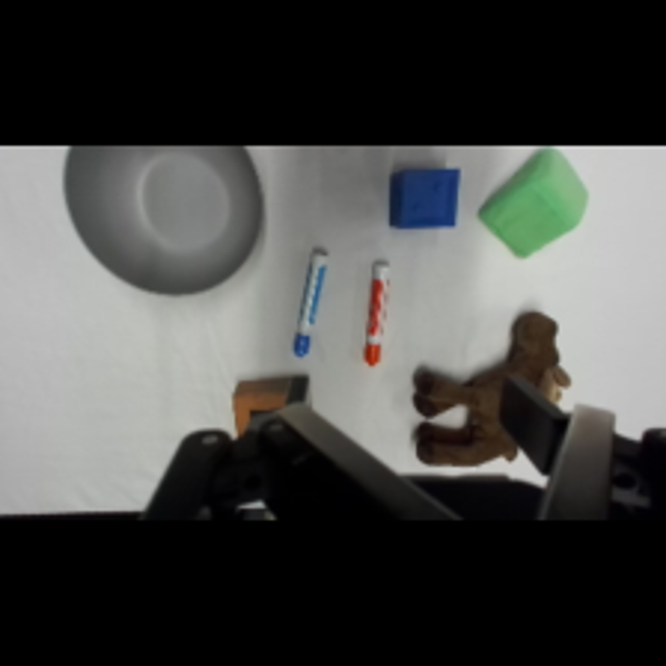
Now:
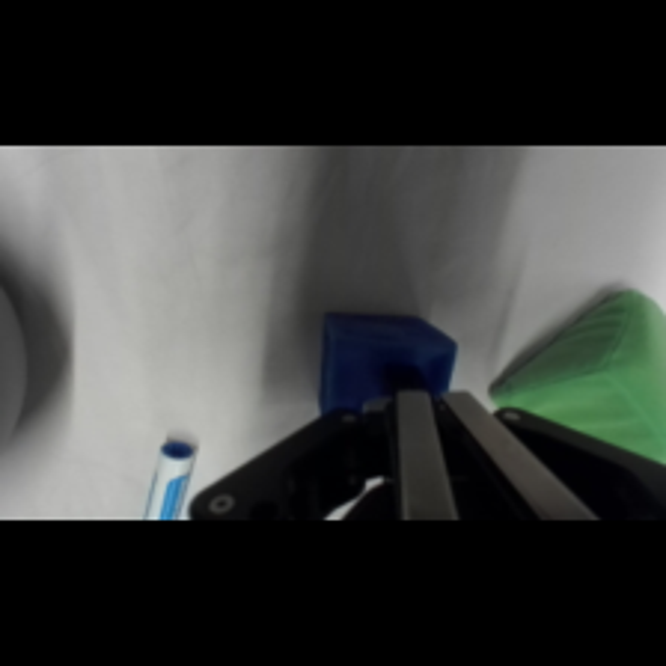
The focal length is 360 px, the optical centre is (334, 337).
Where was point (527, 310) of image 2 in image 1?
[495, 163]
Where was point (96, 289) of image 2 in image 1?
[278, 168]
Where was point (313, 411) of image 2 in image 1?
[386, 229]
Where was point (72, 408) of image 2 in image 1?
[266, 235]
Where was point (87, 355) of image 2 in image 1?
[273, 205]
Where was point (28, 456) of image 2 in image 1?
[244, 264]
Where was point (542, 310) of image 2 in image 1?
[503, 163]
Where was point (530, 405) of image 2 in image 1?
[498, 213]
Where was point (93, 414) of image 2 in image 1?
[276, 238]
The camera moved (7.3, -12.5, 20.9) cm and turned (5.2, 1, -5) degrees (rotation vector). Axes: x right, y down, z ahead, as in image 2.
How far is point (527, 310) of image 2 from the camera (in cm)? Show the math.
In image 1: (495, 163)
Lens distortion: small
With the camera's turn undone = (495, 163) rotated by (-5.2, -1, 5) degrees = (494, 216)
Disparity in y = 216 - 310 = -94 px
Pixels from centre = 216 - 337 = -121 px
Depth = (focal length · move down - pixels from centre · move ahead) / disparity = (360 · (-12.5) - (-121) · 20.9) / (-94) = (-4500 - (-2528.9)) / (-94) = -1971.1 / (-94) = 21.0 cm
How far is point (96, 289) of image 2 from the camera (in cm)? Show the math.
In image 1: (278, 168)
Lens distortion: small
With the camera's turn undone = (278, 168) rotated by (-5.2, -1, 5) degrees = (287, 202)
Disparity in x = 287 - 96 = 191 px
Pixels from centre = 287 - 334 = -47 px
Depth = (focal length · move right - pixels from centre · move ahead) / disparity = (360 · 7.3 - (-47) · 20.9) / 191 = (2628 - (-982.3)) / 191 = 3610.3 / 191 = 18.9 cm
